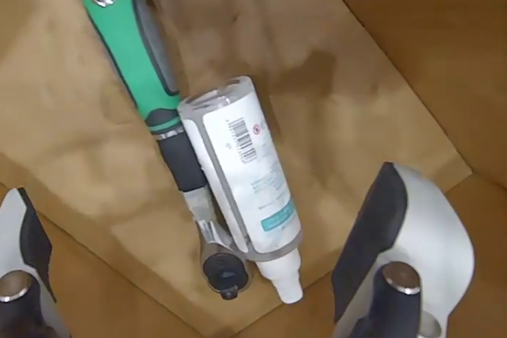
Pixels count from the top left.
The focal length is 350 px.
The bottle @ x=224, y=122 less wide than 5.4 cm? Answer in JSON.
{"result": true}

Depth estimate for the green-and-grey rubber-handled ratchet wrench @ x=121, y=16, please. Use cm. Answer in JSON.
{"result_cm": 17.2}

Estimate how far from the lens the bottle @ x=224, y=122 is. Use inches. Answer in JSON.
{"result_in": 6.6}

